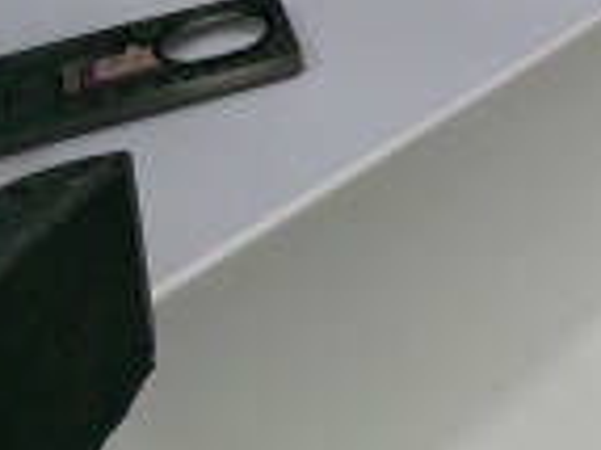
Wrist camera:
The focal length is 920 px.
[request] At what distance from the camera does the point at <321, 304> appear, in inches?
[reply] 7.3 in from the camera.
[request] ok so the card located at <123, 69> and the point at <10, 2>, which one is further away from the camera in this shot
[reply] It would be the point at <10, 2>.
[request] So how far is the point at <14, 10> from the card located at <123, 69>, in inches?
[reply] Roughly 5.5 in in a straight line.
